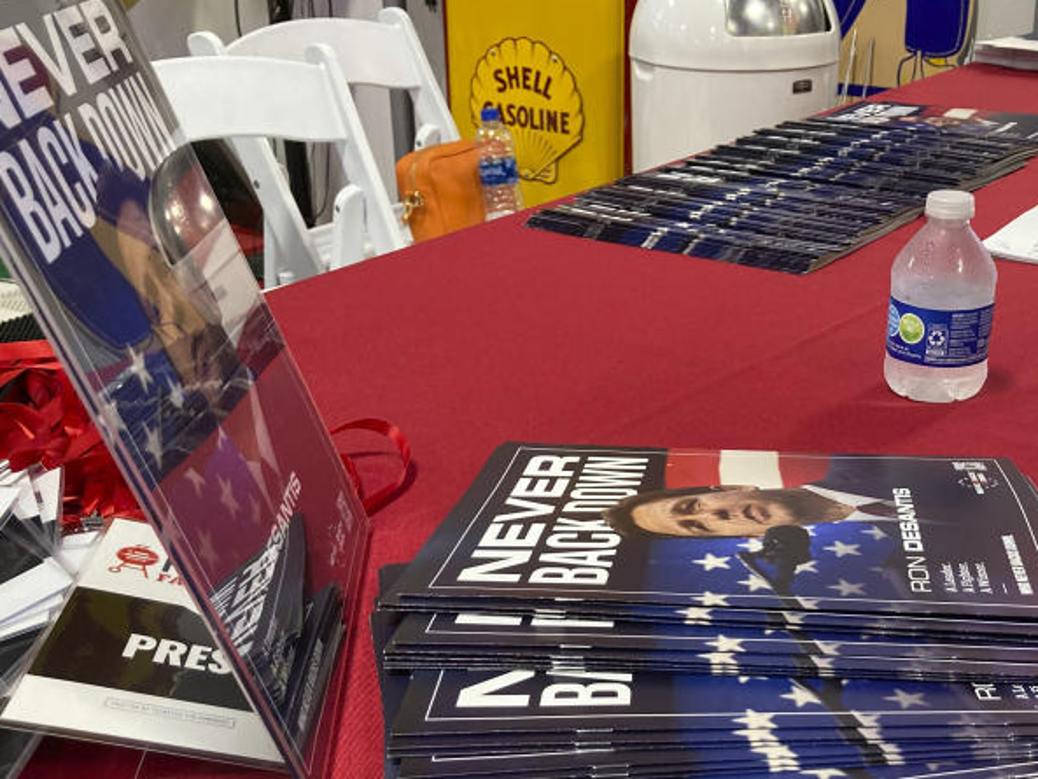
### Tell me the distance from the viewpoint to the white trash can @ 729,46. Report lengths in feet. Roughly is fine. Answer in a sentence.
Seen from the camera, the white trash can @ 729,46 lies at a depth of 10 feet.

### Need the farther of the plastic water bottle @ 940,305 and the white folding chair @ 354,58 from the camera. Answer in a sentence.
Between the plastic water bottle @ 940,305 and the white folding chair @ 354,58, the greater distance from the camera belongs to the white folding chair.

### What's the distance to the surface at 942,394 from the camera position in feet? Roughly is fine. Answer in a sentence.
The estimated depth of the surface at 942,394 from the camera is 5 feet.

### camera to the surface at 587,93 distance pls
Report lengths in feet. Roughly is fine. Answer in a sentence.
Along the camera's viewing axis, the surface at 587,93 is 12 feet out.

